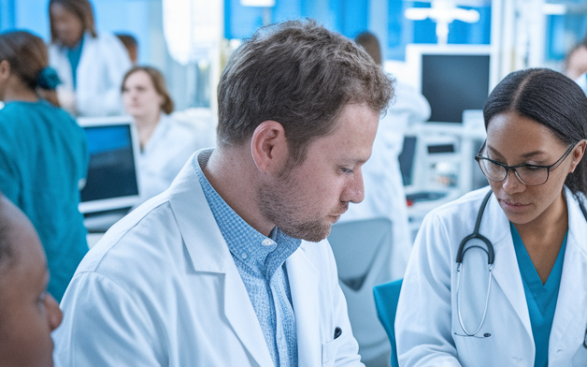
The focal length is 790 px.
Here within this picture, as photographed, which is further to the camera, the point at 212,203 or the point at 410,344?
the point at 410,344

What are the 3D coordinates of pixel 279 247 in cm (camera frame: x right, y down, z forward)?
(-2, 11, 131)

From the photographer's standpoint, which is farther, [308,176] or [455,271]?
[455,271]

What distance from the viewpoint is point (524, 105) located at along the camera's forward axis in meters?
1.61

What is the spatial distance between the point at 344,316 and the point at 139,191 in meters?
2.46

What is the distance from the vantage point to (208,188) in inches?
51.2

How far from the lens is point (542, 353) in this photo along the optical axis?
164 centimetres

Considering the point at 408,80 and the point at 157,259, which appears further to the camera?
the point at 408,80

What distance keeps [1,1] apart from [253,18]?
84.5 inches

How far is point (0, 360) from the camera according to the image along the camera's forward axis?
769 millimetres

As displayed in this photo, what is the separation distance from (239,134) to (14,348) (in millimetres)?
559

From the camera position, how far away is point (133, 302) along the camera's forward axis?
114 cm

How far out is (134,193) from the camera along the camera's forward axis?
3.83 meters

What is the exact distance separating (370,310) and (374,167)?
77cm

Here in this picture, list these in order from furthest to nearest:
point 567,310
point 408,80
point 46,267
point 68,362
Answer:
1. point 408,80
2. point 567,310
3. point 68,362
4. point 46,267

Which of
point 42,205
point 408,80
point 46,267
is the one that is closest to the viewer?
point 46,267

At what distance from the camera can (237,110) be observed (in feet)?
4.09

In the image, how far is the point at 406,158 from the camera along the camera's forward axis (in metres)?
4.97

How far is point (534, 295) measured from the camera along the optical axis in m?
1.67

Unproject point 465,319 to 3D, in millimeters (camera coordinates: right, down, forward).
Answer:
(374, 295, 1668)

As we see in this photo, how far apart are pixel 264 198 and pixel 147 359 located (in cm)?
30

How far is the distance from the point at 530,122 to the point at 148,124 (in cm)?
287

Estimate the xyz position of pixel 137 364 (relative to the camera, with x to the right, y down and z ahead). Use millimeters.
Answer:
(-217, 254, 1119)
